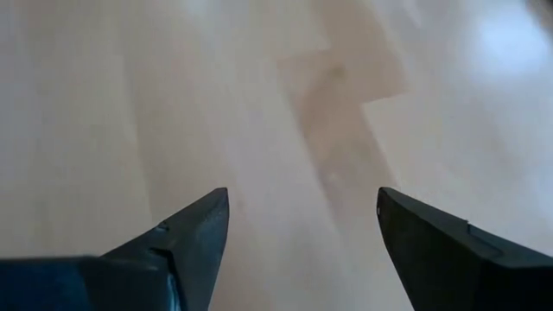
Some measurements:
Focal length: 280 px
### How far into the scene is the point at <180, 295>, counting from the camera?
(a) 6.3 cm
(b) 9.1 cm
(a) 6.3 cm

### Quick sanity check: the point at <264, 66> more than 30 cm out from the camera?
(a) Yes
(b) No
(b) No

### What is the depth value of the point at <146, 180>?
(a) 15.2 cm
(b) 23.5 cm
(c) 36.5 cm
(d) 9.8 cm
(a) 15.2 cm

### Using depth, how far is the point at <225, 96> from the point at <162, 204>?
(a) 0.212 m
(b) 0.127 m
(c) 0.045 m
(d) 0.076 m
(d) 0.076 m

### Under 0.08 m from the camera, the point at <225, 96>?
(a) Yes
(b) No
(b) No

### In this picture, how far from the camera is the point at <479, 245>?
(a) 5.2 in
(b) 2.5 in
(b) 2.5 in

